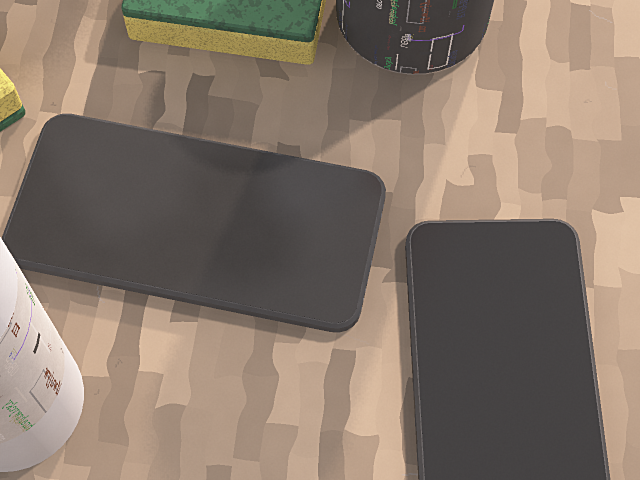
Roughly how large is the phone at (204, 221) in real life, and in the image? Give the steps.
True span: about 15.8 cm
Opposite edges: (21, 185), (372, 255)
Span in the image = sqrt((372 - 21)^2 + (255 - 185)^2) = 358 px
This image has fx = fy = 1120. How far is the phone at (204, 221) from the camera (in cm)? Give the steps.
Distance = focal length * true span / span in the image = 1120 * 15.8 / 358 = 49.4 cm
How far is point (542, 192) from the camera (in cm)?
50.4
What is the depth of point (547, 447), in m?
0.447
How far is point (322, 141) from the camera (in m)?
0.515
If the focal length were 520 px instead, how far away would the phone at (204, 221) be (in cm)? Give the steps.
Distance = focal length * true span / span in the image = 520 * 15.8 / 358 = 22.9 cm
